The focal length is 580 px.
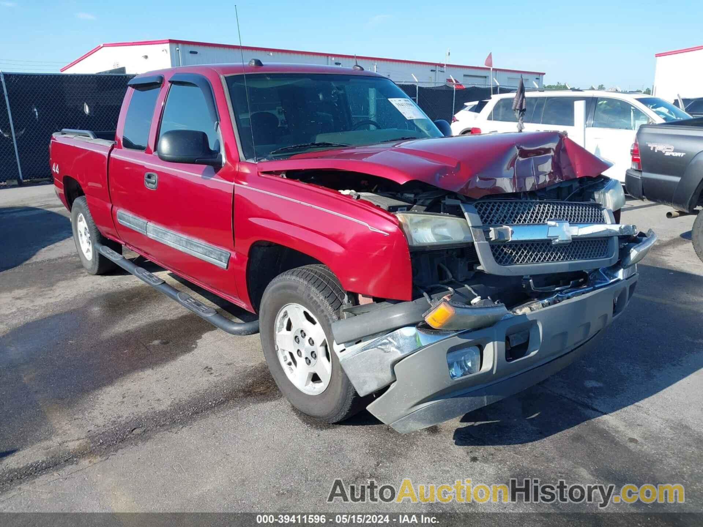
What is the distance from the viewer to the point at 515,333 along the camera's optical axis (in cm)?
270

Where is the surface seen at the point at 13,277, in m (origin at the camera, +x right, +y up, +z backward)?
(-3.79, -0.16, -6.47)

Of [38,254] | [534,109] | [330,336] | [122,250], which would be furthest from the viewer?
[534,109]

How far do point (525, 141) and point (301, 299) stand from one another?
1493mm

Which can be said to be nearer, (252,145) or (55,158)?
(252,145)

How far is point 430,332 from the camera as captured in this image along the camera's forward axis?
2.54 m

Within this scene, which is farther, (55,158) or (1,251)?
(1,251)

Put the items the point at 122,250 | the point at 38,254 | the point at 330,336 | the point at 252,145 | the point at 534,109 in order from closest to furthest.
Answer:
1. the point at 330,336
2. the point at 252,145
3. the point at 122,250
4. the point at 38,254
5. the point at 534,109

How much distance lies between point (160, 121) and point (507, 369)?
3.23m

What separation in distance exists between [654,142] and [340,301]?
5685mm

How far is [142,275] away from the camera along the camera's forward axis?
15.9ft

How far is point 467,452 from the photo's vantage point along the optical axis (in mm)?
2994

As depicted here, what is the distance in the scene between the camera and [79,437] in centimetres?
323

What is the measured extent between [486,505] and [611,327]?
2567 mm

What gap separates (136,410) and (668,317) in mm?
4186

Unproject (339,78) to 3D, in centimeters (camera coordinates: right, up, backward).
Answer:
(-9, 139, -433)

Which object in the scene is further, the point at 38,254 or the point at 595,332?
the point at 38,254

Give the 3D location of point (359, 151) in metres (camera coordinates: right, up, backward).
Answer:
(0.04, 0.64, -3.28)

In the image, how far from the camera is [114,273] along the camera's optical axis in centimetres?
638

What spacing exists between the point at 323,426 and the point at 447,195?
145cm

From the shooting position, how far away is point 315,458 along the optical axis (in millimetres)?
2951

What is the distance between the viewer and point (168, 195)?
13.7 ft

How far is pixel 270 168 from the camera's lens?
3.34 meters
